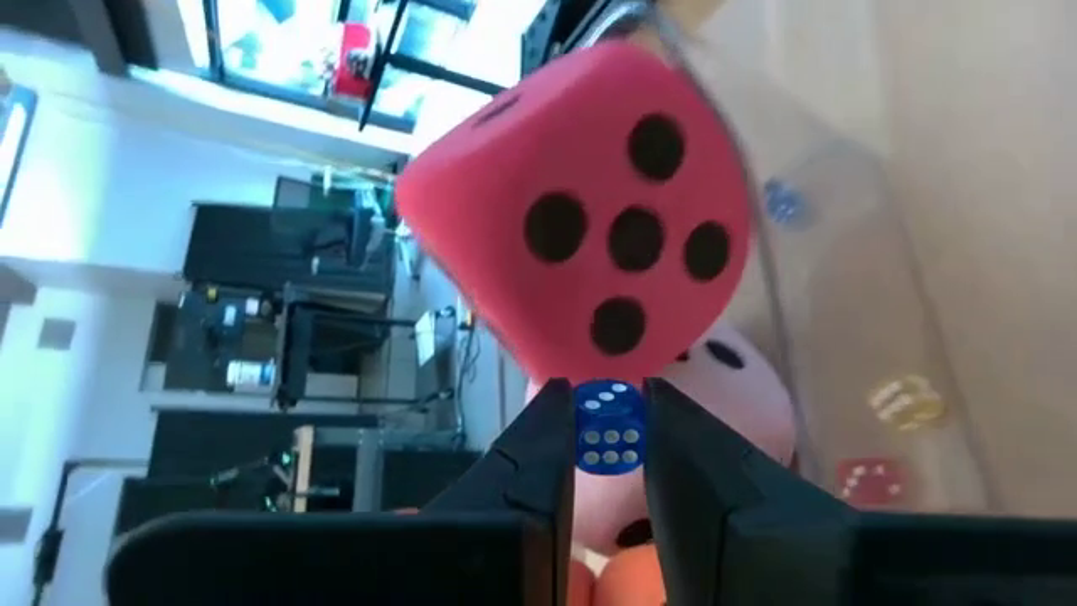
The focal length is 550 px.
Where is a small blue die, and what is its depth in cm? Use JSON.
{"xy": [610, 426], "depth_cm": 9.7}
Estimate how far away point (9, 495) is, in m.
3.022
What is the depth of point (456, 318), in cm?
337.7
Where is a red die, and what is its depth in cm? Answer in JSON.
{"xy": [583, 219], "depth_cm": 14.0}
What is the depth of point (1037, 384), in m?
0.152
